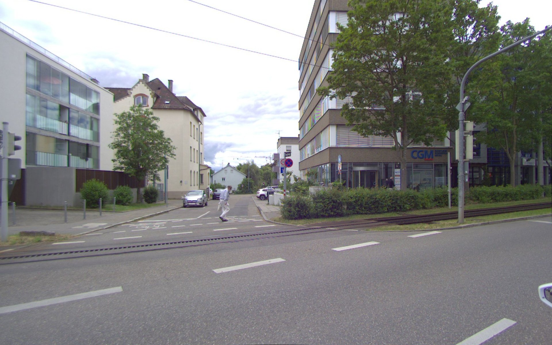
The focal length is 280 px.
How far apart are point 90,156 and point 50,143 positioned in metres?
5.63

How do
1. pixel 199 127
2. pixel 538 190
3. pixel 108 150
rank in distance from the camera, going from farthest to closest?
pixel 199 127, pixel 108 150, pixel 538 190

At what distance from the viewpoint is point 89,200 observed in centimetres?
1769

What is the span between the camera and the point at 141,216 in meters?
15.0

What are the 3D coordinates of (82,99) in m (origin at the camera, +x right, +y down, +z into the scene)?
(-18.71, -6.94, 27.04)

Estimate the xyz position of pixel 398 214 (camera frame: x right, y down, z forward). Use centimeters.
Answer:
(568, 179, 1333)

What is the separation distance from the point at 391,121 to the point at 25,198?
2252 cm

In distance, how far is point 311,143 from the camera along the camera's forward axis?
34722 mm

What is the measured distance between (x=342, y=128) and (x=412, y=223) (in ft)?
54.9

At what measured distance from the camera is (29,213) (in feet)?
46.0

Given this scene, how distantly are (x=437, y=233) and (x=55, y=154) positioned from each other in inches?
1092

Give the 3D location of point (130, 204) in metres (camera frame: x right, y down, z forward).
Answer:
(-10.78, 2.11, 20.63)

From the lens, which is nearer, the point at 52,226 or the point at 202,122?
the point at 52,226

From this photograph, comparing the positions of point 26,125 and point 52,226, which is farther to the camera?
point 26,125

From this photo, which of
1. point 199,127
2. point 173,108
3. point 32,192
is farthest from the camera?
point 199,127

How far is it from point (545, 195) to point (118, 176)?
35966 mm

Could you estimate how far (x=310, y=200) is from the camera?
1284cm

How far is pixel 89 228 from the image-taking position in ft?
33.9

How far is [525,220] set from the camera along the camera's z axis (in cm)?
1080

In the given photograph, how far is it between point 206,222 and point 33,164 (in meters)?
14.3

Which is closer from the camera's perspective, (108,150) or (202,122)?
(108,150)

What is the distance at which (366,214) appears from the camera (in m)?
13.0

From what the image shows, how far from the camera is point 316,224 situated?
10.1 metres
